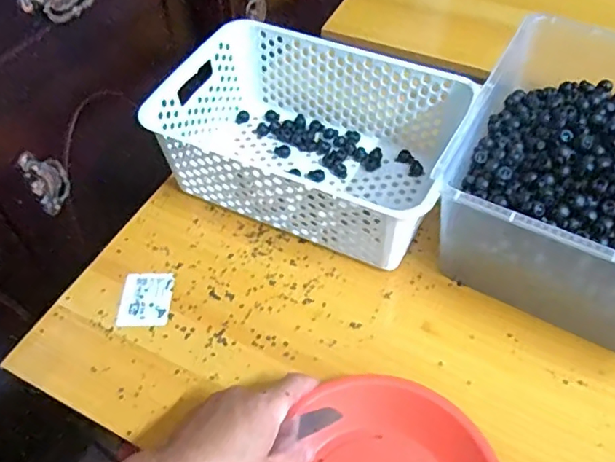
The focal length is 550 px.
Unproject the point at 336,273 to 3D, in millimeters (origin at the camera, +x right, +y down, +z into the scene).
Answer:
(30, 44, 564)

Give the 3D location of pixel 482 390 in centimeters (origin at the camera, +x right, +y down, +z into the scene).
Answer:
(15.6, 14.2, 48.6)

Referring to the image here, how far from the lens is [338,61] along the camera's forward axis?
624 millimetres

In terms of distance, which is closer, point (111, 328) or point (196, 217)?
point (111, 328)

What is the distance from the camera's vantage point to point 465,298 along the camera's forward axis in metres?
0.542

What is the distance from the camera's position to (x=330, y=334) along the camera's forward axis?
52.1 centimetres

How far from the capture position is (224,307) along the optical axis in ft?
1.778

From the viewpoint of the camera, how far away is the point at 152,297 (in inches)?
21.70

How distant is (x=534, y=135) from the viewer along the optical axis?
1.759 feet

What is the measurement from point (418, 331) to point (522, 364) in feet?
0.318

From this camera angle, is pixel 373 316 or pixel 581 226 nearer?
pixel 581 226

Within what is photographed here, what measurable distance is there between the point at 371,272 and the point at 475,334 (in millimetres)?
117

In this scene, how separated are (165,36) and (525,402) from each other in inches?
22.09

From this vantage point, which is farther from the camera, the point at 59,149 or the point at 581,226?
the point at 59,149

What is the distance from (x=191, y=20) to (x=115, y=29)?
4.56 inches

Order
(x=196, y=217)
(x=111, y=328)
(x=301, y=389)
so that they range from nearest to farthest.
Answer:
(x=301, y=389)
(x=111, y=328)
(x=196, y=217)

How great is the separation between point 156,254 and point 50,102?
19.4 cm

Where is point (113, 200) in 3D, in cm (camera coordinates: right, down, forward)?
(-24.8, -3.9, 70.1)

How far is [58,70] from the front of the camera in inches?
22.01

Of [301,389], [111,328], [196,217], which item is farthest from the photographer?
[196,217]

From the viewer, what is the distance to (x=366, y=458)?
448 mm

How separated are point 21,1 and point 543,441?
589 mm

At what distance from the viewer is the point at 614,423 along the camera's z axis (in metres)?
0.467
